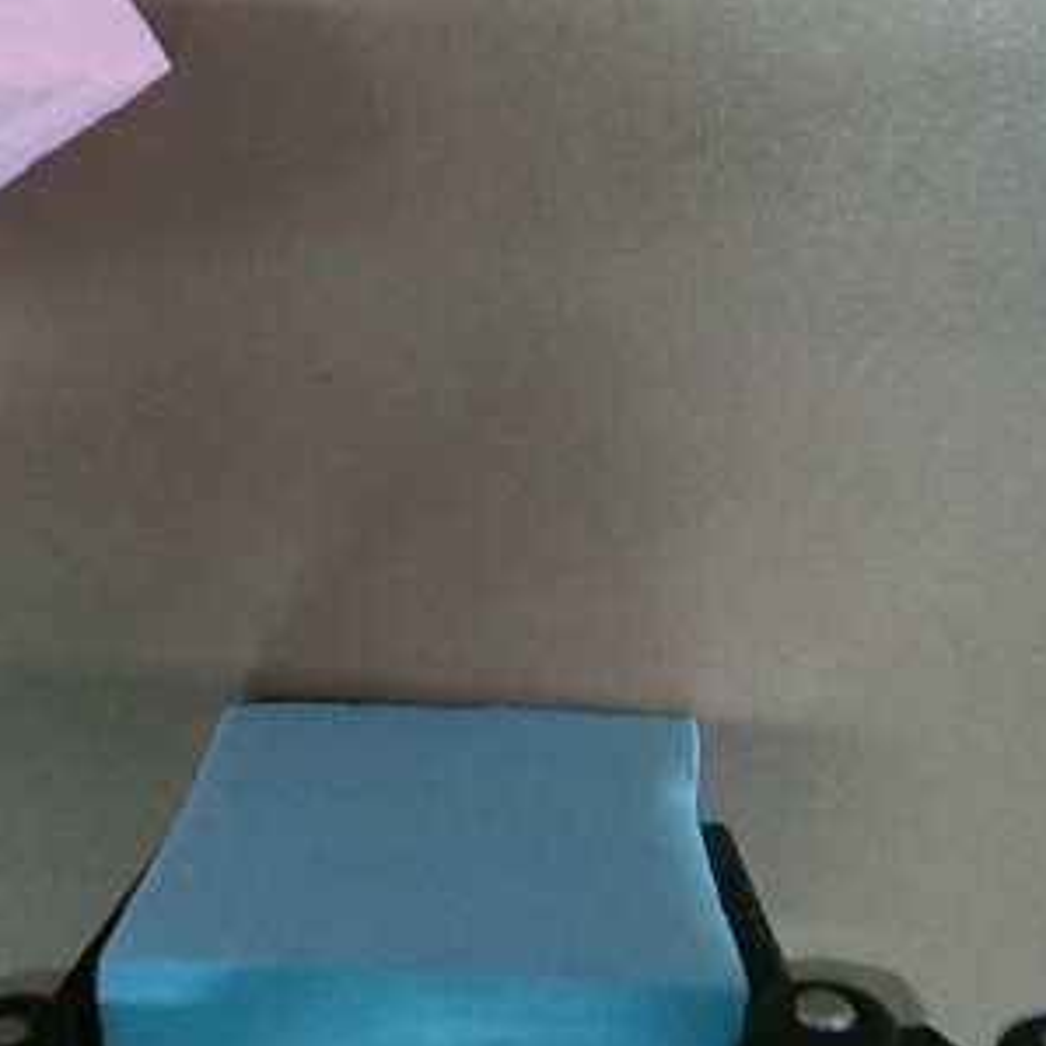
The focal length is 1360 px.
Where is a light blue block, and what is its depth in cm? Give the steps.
Position in the image: (425, 984)
Opposite edges: (103, 965), (739, 965)
Size in pixels = 739 − 103 = 636 px
Real size ≈ 5.5 cm
Distance = focal length × real size / size in pixels = 1360 × 5.5 / 636 = 11.8 cm
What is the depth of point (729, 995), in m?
0.12
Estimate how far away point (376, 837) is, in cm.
13.7
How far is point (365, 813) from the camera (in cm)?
14.2
